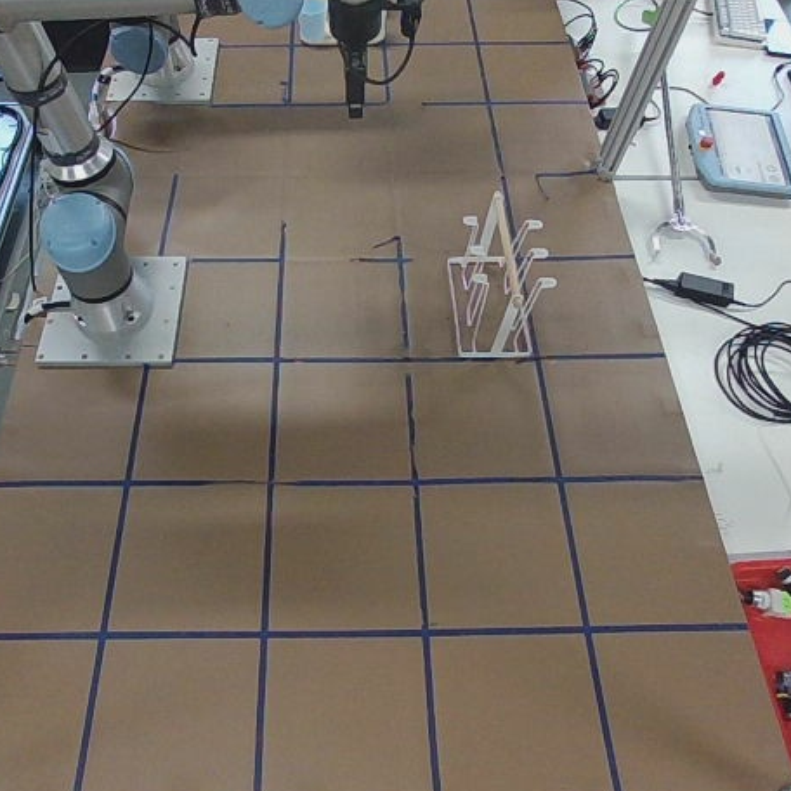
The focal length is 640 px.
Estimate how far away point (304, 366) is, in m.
1.17
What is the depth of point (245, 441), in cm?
110.0
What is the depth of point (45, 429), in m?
1.11
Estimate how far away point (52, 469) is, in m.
1.07
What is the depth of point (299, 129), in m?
1.50
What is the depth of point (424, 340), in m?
1.20
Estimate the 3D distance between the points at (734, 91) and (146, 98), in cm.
150.0
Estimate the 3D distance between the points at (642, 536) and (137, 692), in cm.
79.4
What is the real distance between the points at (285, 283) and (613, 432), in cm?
66.4
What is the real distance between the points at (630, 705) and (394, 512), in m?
0.42
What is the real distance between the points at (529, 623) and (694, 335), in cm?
71.7
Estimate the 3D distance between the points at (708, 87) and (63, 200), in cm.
162.8
